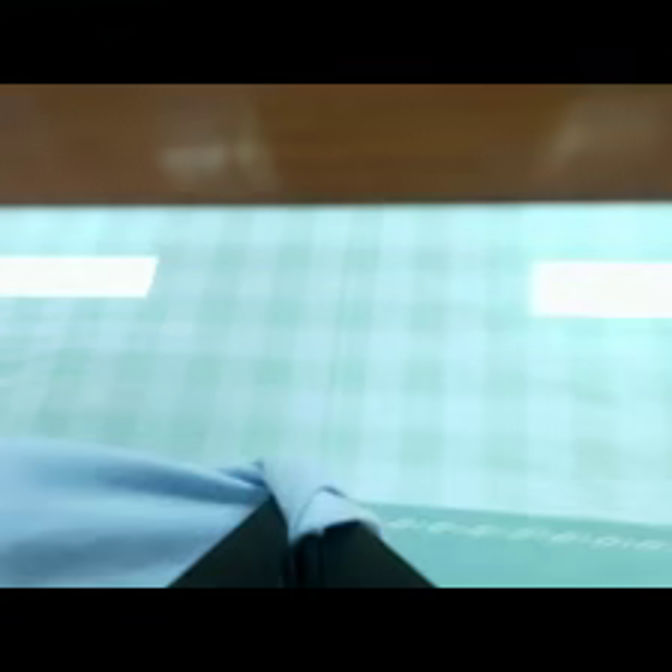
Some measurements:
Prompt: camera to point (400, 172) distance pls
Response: Point (400, 172) sits about 83.7 cm away.

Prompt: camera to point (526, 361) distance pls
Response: Point (526, 361) sits about 69.6 cm away.

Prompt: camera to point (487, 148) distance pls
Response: Point (487, 148) sits about 83.5 cm away.

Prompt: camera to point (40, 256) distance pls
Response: Point (40, 256) sits about 86.5 cm away.

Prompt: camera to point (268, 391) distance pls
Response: Point (268, 391) sits about 72.5 cm away.

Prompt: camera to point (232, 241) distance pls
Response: Point (232, 241) sits about 83.1 cm away.

